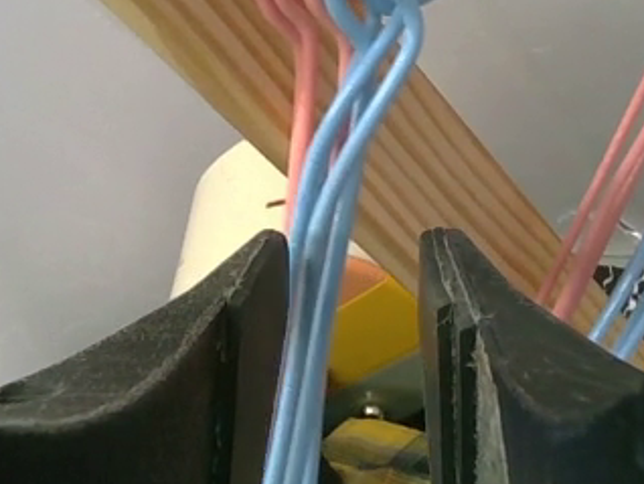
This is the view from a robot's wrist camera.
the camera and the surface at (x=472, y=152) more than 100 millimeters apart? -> yes
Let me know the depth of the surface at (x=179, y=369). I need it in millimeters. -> 84 millimeters
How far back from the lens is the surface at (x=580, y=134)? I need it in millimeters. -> 573 millimeters
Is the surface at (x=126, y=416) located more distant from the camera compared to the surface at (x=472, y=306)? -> no
